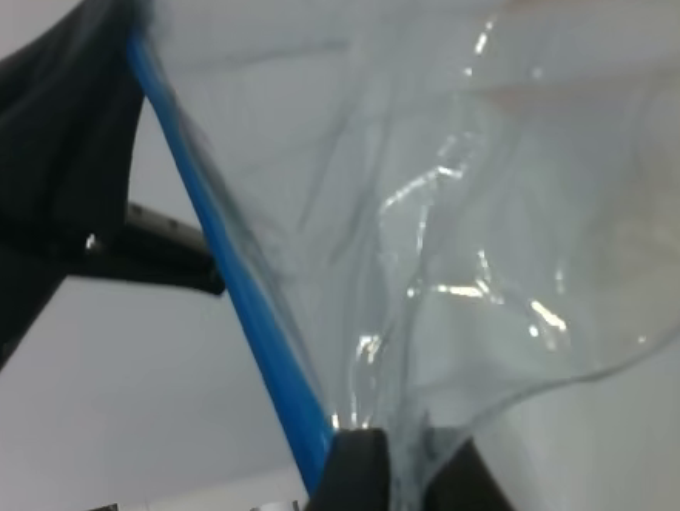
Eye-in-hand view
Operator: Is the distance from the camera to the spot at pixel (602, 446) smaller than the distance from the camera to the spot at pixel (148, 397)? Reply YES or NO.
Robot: YES
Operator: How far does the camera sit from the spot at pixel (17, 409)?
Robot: 73 centimeters
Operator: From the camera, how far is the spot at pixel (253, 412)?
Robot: 77 centimeters
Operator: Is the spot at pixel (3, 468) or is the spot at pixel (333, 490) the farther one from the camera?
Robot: the spot at pixel (3, 468)
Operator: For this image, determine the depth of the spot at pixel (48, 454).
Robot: 75 centimeters
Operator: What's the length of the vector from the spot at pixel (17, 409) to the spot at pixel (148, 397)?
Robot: 10 centimeters
